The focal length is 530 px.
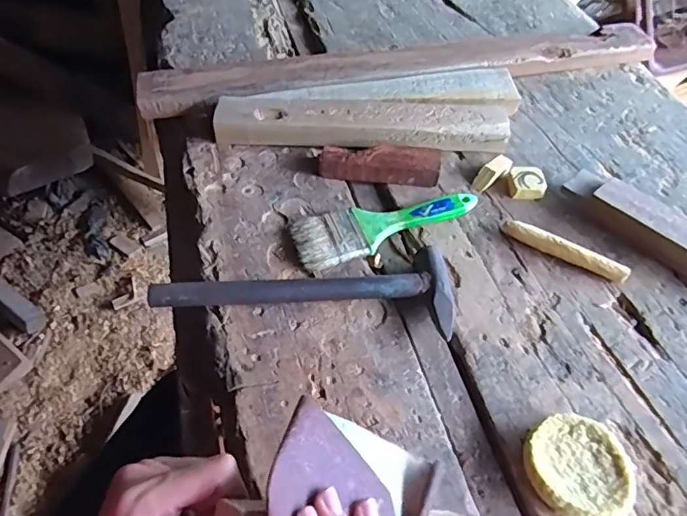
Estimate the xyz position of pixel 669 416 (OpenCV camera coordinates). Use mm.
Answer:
(264, 129, 427)

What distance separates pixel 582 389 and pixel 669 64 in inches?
47.18

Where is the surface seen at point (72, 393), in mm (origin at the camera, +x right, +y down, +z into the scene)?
(-602, 300, 1167)

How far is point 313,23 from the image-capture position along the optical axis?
0.805 meters

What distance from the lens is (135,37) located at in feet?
4.312

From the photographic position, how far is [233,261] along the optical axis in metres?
0.509

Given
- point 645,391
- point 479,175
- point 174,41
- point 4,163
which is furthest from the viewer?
point 4,163

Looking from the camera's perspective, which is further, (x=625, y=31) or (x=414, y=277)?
(x=625, y=31)

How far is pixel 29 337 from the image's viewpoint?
1.220m

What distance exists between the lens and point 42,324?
4.080ft

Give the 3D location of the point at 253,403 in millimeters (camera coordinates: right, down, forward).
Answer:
(-71, 116, 417)

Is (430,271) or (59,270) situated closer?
(430,271)

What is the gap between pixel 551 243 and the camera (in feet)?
1.706

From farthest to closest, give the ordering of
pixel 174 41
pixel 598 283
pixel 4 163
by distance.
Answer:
pixel 4 163, pixel 174 41, pixel 598 283

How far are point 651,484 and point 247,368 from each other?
324 millimetres

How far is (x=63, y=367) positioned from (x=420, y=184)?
1006mm

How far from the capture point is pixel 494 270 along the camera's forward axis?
516 millimetres

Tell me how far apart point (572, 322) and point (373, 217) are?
0.700 feet

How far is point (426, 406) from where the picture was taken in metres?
0.428

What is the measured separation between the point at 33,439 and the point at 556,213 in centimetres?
111.9

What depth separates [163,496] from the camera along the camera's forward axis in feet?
0.827

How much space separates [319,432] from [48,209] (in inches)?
56.00

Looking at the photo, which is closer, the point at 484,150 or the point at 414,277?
the point at 414,277
